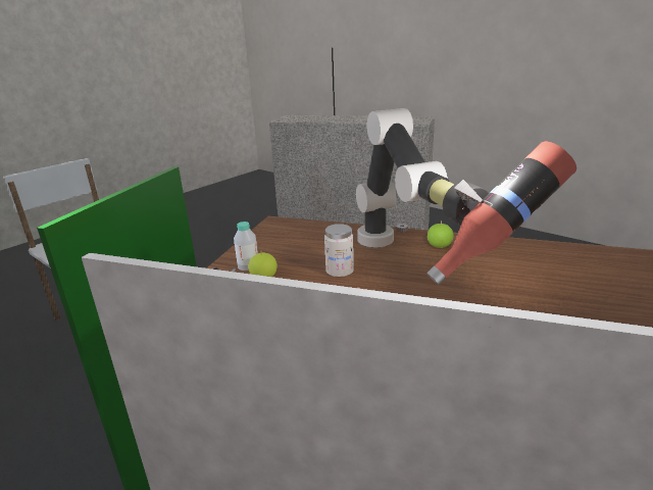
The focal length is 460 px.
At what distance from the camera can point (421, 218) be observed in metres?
2.476

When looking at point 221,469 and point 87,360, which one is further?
point 87,360

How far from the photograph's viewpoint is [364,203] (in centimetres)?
123.6

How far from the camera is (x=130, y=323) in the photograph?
0.869 metres

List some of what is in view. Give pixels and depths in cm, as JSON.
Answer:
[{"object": "jar", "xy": [339, 250], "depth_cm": 109.9}, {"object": "bottle", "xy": [245, 245], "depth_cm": 115.9}]

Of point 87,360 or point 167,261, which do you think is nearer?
point 87,360

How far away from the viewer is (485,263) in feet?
3.834

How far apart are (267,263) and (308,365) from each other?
1.278ft

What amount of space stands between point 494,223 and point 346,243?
0.406 metres

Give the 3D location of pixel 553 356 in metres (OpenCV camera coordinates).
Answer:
(0.305, 0.150, 0.618)

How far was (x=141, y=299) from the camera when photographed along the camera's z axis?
0.832 m

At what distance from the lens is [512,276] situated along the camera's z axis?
3.631 feet

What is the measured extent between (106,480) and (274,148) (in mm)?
1740

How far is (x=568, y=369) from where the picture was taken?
0.618m

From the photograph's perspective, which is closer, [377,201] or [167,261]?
[377,201]

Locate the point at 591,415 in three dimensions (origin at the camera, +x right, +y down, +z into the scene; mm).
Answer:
(366, 236, 637)

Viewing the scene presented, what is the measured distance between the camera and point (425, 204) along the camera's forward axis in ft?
8.083

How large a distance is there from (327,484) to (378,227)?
0.655m
